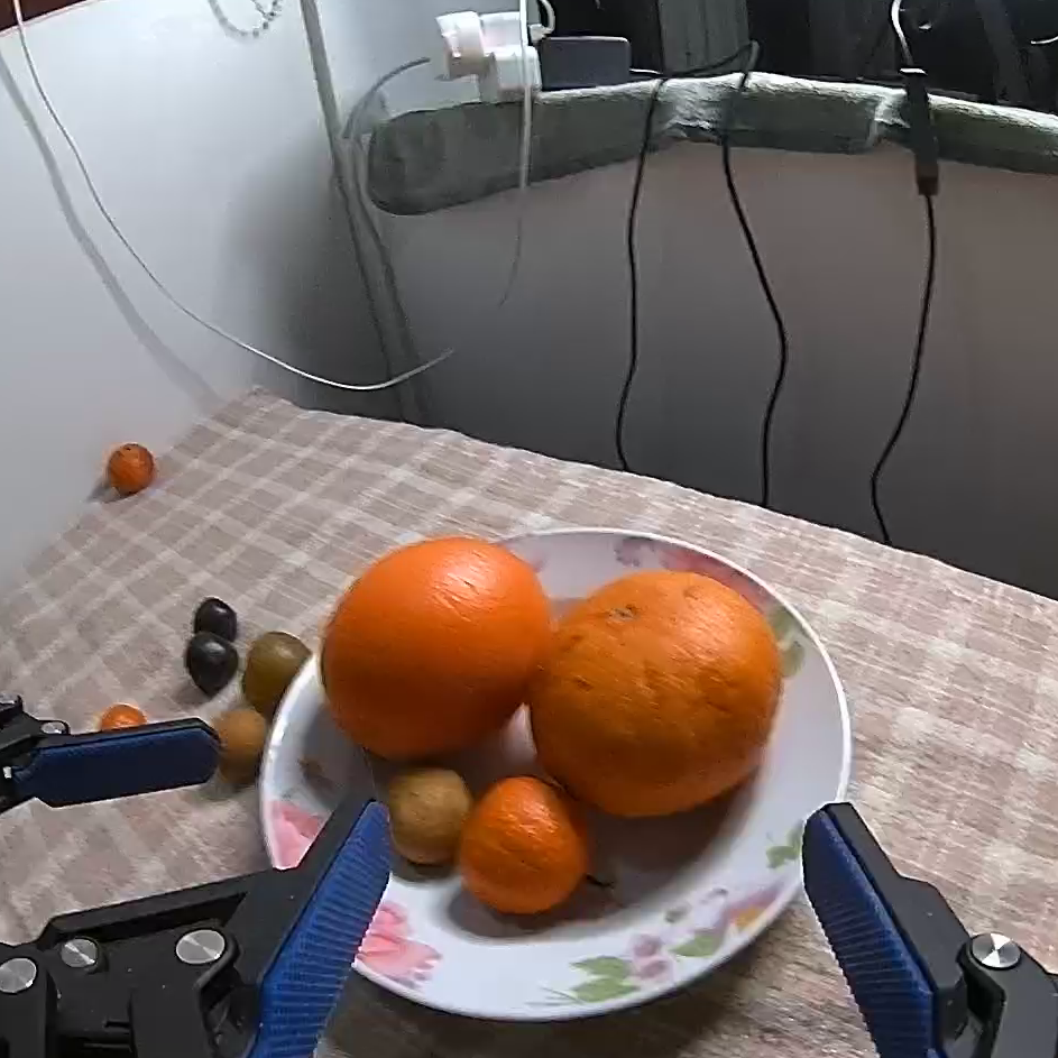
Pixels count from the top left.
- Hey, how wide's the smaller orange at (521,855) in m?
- 0.033 meters
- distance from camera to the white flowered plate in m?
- 0.173 meters
